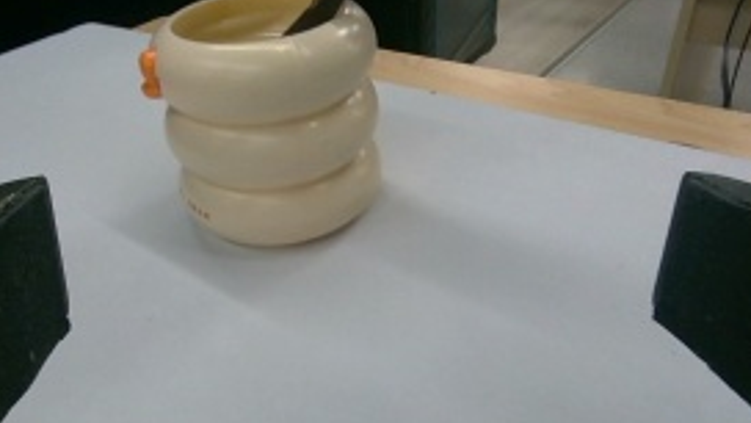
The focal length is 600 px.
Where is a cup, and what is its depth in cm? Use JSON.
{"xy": [271, 98], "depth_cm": 24.0}
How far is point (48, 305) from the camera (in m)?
0.087
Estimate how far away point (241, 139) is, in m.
0.252
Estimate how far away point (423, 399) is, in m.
0.212
